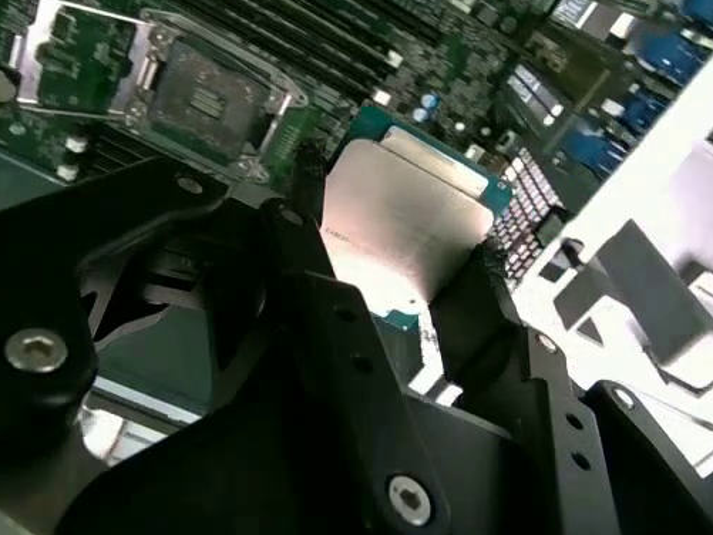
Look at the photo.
Q: Does the gap between the lens and the cpu exceed 25 centimetres?
A: No
